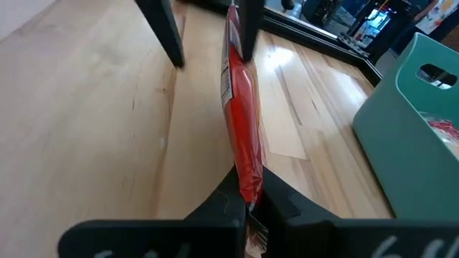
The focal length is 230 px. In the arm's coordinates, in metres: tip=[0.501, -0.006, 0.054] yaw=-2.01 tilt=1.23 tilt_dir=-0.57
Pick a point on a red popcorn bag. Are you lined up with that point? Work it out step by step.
Red popcorn bag: pixel (240, 136)
Going straight down, the gripper lands at: (211, 224)
Offset right in the picture ≈ -0.013 m (measured in the arm's xy plane; from this camera angle, the point appears right of the landing spot)
Offset up in the picture ≈ -0.002 m
Picture right, in the arm's axes = (cos(yaw), sin(yaw)) = (cos(-2.01), sin(-2.01)) = (-0.425, -0.905)
Picture up, in the arm's axes = (-sin(yaw), cos(yaw)) = (0.905, -0.425)
Move = offset right × picture right + offset up × picture up = -0.013 × (-0.425, -0.905) + (-0.002) × (0.905, -0.425) = (0.004, 0.013) m
Goal = tip + move = (0.501, -0.006) + (0.004, 0.013) = (0.505, 0.007) m
Distance to move = √(0.004² + 0.013²) = 0.014 m
Lined up (within 0.02 m)? 0.014 < 0.02, so yes
